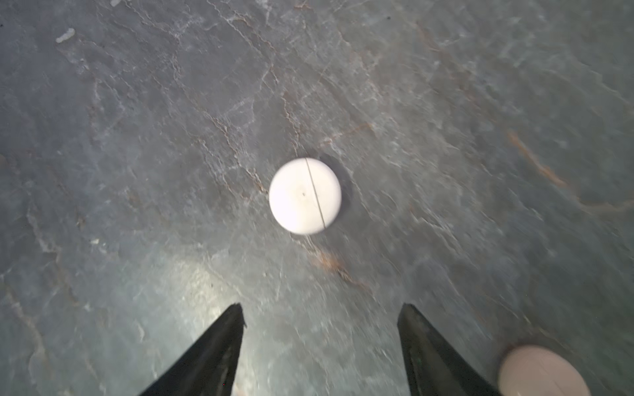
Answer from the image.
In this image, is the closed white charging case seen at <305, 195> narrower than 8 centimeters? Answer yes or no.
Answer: yes
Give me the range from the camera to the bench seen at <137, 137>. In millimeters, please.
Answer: ~174 millimeters
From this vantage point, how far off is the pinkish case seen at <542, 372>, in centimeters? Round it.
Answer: ~14 centimeters
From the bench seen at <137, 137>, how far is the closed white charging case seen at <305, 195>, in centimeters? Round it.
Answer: ~14 centimeters
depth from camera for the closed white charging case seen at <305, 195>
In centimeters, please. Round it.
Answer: ~15 centimeters
